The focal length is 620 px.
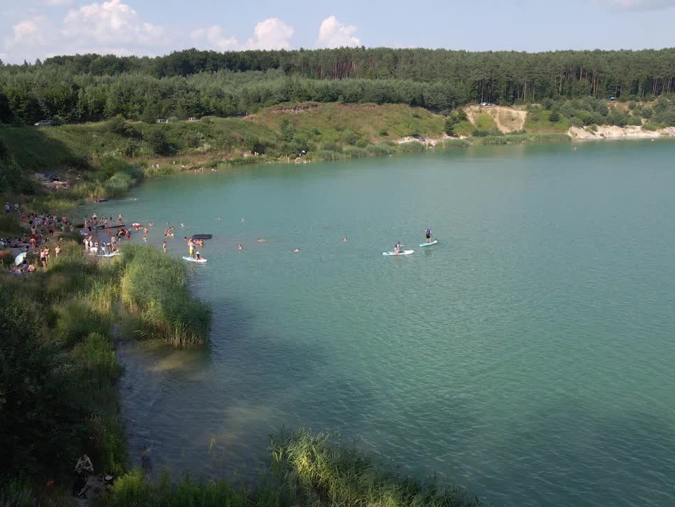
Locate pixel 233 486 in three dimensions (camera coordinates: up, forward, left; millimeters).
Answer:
(-6176, 16429, 2781)

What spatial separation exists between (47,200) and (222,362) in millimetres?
44142

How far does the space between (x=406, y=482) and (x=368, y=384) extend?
785 centimetres

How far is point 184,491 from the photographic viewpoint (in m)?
13.7

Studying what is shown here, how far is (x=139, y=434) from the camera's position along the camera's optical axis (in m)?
19.2

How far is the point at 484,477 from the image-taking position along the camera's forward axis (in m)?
18.0

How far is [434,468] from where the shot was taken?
60.3ft

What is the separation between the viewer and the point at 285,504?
15.1 m

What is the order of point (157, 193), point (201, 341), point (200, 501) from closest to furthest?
1. point (200, 501)
2. point (201, 341)
3. point (157, 193)

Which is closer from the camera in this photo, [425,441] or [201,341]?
[425,441]

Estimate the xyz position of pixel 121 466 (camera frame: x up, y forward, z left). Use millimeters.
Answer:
(-5589, 16073, 5664)

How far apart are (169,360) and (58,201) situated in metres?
42.7

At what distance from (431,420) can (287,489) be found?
6.92 m

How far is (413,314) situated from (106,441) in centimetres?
1868

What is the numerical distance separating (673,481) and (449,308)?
1586cm

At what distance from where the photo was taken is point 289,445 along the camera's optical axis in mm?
17856

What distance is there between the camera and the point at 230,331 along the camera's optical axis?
95.6 ft

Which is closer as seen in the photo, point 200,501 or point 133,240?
point 200,501

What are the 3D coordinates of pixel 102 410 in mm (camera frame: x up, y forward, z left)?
(-4775, 18554, 7148)

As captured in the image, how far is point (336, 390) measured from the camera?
2340 centimetres

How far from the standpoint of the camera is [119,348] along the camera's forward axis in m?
25.5

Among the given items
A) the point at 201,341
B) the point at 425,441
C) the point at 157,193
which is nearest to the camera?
the point at 425,441

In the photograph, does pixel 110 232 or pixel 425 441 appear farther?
pixel 110 232
